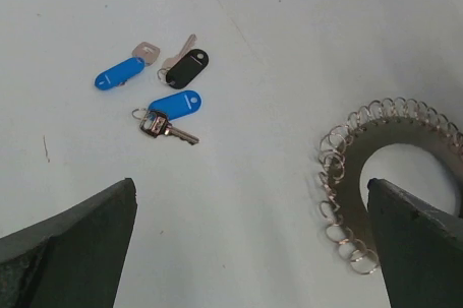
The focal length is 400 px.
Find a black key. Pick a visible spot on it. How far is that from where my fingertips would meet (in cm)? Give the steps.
Where the fingertips would meet: at (249, 189), depth: about 14.9 cm
Black key: at (188, 66), depth: about 36.8 cm
Forward = object depth - fingertip depth = 36.8 - 14.9 = 21.9 cm
Right of the fingertips: about -5.9 cm
Down from the fingertips: about -8.8 cm
Straight-line distance = sqrt(forward^2 + right^2 + down^2) = sqrt(21.9^2 + (-5.9)^2 + (-8.8)^2) = 24.3 cm
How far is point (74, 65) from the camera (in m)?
0.363
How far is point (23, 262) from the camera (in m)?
0.078
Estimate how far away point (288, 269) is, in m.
0.308
